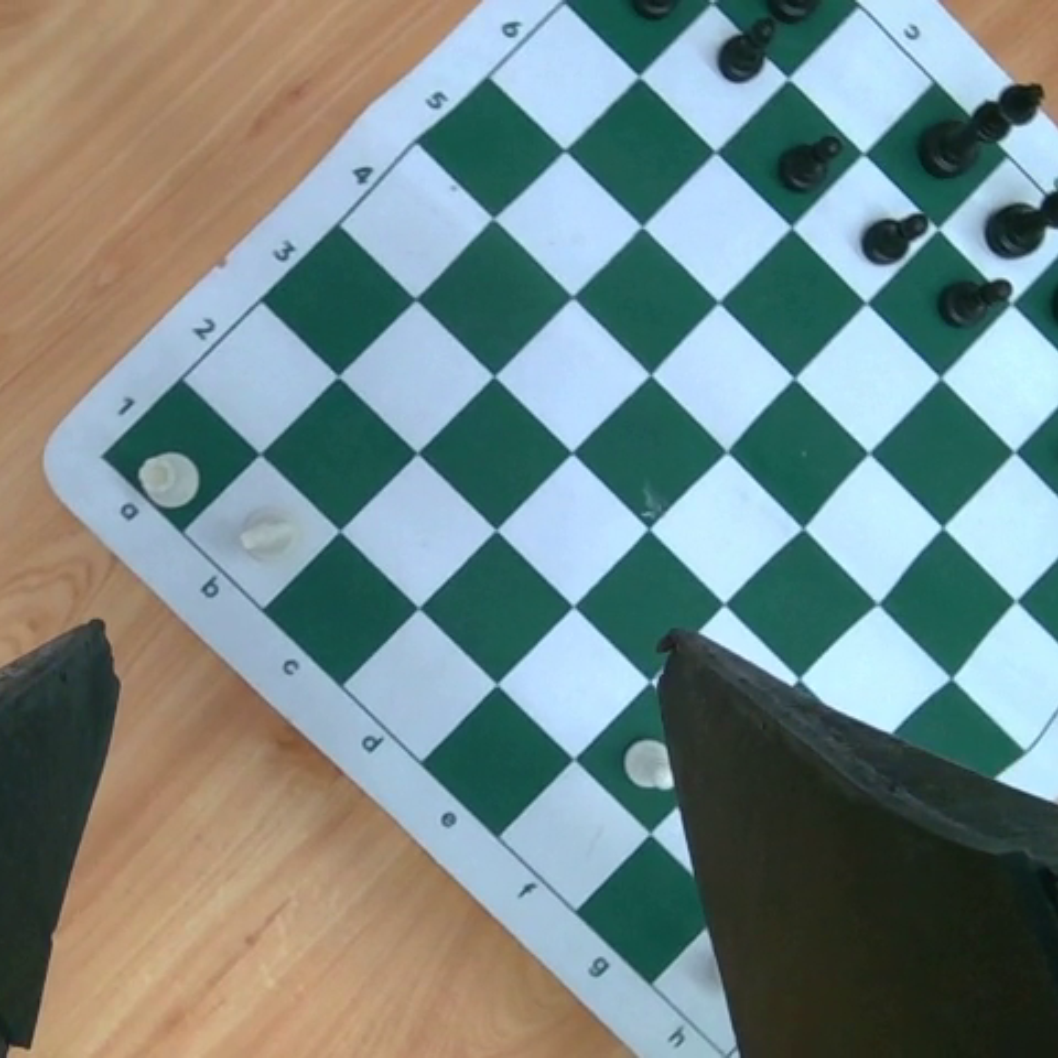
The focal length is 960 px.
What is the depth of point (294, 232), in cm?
32.2
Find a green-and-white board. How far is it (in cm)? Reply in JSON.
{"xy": [609, 419], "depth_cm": 32.5}
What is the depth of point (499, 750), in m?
0.323
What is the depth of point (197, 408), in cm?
32.0
